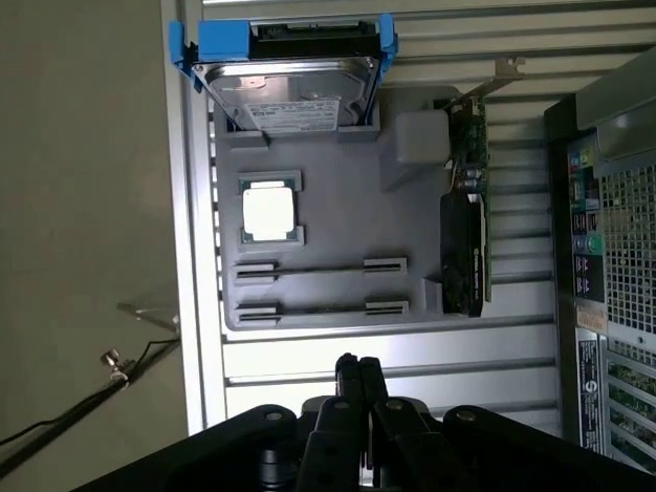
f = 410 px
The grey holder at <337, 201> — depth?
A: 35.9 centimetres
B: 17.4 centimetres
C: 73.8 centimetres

A

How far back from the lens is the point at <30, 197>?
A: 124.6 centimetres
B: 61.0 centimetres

A

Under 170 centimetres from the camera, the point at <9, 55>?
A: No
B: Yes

B

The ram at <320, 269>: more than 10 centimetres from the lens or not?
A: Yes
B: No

A

